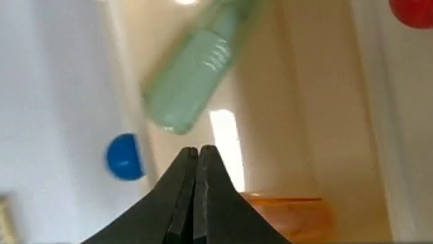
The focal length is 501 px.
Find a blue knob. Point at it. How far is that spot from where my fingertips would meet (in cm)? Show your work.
Where the fingertips would meet: at (200, 157), depth ≈ 14.9 cm
Blue knob: at (124, 155), depth ≈ 19.5 cm
Ahead = object depth − fingertip depth = 19.5 − 14.9 = 4.6 cm
Right of the fingertips ≈ -3.1 cm
Down from the fingertips ≈ 0.5 cm
Distance = √(ahead² + right² + down²) = √(4.6² + (-3.1)² + 0.5²) = 5.6 cm
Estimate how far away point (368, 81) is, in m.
0.18
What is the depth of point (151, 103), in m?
0.23
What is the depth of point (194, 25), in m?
0.23
